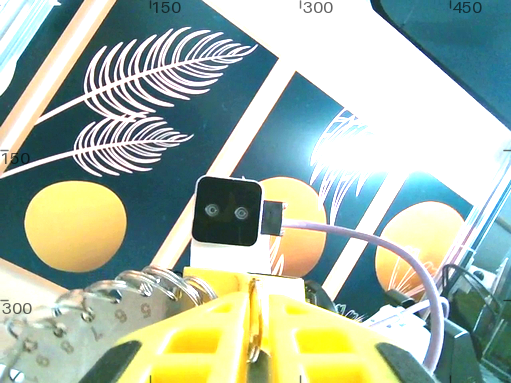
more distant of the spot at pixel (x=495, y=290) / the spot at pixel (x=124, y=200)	the spot at pixel (x=495, y=290)
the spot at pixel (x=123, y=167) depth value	23.8 inches
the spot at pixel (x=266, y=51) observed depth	25.2 inches
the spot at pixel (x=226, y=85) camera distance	24.8 inches
